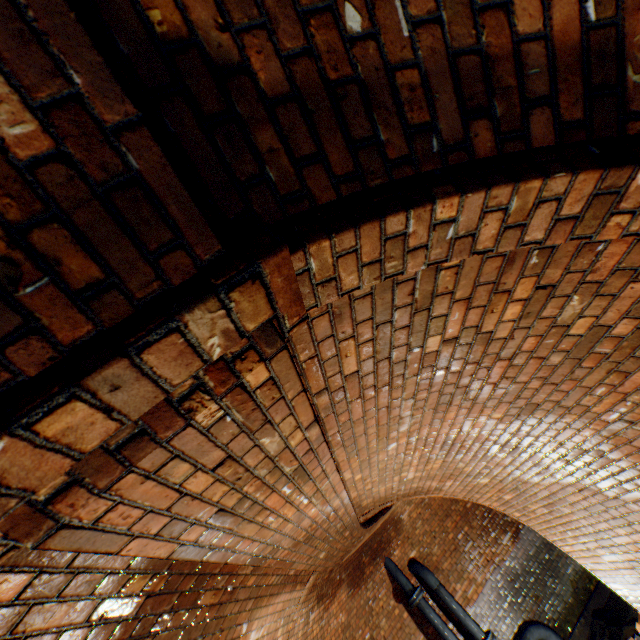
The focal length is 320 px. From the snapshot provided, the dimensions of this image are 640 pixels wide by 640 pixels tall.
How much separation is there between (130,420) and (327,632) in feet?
24.3

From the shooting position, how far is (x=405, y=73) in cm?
94

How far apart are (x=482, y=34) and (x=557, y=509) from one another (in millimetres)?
4789

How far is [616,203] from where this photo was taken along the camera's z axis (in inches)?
40.2

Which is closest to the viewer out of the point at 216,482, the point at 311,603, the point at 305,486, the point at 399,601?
the point at 216,482

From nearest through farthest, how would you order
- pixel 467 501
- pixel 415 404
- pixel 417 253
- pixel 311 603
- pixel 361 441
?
pixel 417 253 → pixel 415 404 → pixel 361 441 → pixel 311 603 → pixel 467 501

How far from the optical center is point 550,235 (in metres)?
1.12

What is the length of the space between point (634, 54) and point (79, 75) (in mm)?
1457

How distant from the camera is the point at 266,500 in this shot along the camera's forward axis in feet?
5.46

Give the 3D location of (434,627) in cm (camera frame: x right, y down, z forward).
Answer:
(241, 648, 674)

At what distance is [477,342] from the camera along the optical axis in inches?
69.0

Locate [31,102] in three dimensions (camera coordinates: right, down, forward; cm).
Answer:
(-57, -43, 64)

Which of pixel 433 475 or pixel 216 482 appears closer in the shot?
pixel 216 482

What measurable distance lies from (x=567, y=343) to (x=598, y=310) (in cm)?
28

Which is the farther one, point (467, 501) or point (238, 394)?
point (467, 501)

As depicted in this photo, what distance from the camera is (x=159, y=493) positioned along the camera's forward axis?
3.32 ft

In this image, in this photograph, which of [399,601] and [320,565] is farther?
[399,601]

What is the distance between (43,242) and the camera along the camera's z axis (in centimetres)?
69

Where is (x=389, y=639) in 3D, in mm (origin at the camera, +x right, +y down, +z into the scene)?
(1484, 6821, 6832)

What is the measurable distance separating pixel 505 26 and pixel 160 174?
1040 mm

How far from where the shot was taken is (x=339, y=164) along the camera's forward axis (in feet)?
3.32

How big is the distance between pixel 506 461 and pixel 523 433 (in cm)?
82

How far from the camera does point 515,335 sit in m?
1.72
